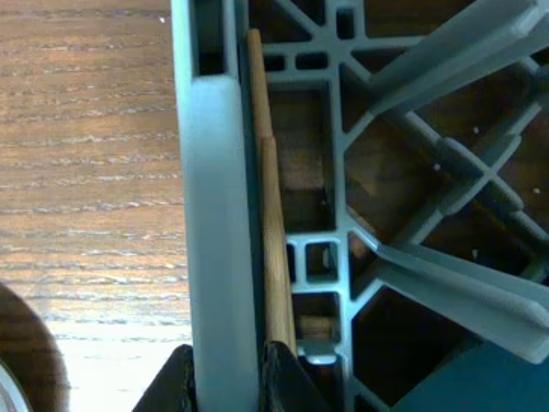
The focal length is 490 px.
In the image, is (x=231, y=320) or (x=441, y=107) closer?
(x=231, y=320)

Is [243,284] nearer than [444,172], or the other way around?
[243,284]

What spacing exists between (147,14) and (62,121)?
0.048 m

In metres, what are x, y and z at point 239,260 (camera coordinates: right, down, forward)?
(-0.006, 0.008, 0.075)

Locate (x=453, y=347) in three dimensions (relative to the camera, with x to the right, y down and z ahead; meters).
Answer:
(0.061, 0.049, 0.176)

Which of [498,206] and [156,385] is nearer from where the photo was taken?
[156,385]

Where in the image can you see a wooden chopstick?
(272, 201)

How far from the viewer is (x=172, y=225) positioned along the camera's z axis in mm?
170

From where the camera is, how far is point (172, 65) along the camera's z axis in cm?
17.2

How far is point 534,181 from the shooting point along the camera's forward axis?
18.3 centimetres

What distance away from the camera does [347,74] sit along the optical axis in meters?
0.159

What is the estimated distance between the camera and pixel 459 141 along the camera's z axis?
7.06 inches

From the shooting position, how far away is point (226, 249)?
0.075 metres

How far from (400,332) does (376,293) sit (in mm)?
16

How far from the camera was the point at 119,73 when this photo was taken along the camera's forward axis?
0.167 m

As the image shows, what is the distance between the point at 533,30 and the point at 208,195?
63mm

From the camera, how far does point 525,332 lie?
8.7 cm

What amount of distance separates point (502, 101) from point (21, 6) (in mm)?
172
